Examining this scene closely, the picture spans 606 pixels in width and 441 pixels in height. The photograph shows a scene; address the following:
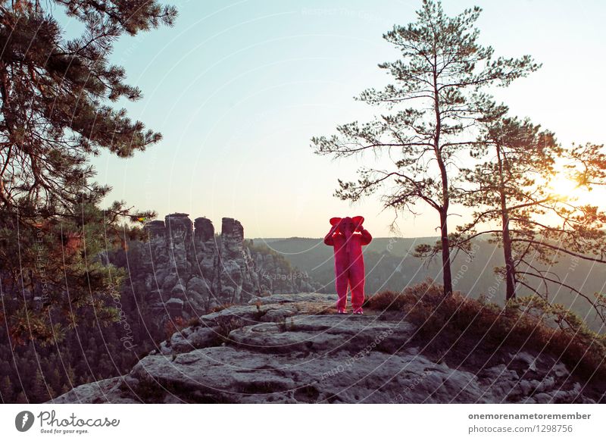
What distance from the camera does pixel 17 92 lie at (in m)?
8.69

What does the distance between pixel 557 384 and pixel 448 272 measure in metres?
4.06

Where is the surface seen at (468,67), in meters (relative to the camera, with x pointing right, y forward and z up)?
(4.77, 12.81, 4.42)

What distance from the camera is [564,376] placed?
33.5ft

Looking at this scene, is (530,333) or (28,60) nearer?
(28,60)

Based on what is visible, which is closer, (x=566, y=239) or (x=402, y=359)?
(x=402, y=359)

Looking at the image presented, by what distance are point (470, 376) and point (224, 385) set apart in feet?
16.3

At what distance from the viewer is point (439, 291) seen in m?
12.9

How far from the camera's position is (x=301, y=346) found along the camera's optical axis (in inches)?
380

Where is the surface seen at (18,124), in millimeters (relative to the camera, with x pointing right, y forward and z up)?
(-5280, 8250, 1779)

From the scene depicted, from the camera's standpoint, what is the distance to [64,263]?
8.55 metres

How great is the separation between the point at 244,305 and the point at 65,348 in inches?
3091

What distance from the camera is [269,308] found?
12.7 meters

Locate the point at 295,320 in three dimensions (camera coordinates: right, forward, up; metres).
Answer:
(-0.18, 11.16, -2.52)

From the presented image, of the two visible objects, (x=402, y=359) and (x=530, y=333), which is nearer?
(x=402, y=359)

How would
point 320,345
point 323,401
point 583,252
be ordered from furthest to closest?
point 583,252
point 320,345
point 323,401

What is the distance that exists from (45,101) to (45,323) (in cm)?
441

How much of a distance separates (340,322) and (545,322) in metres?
5.73

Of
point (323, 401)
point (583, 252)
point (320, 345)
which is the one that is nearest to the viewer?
point (323, 401)

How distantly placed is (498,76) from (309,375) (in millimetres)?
9933

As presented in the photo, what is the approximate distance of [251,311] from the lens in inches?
491

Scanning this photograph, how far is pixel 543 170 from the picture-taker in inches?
506

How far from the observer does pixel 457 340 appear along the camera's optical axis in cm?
1028
